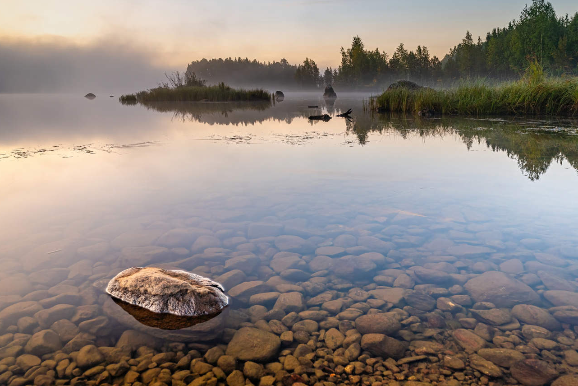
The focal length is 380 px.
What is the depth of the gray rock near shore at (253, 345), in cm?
215.0
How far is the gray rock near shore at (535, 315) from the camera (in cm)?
232.6
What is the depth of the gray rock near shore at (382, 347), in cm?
210.9
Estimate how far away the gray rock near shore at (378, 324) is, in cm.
228.3
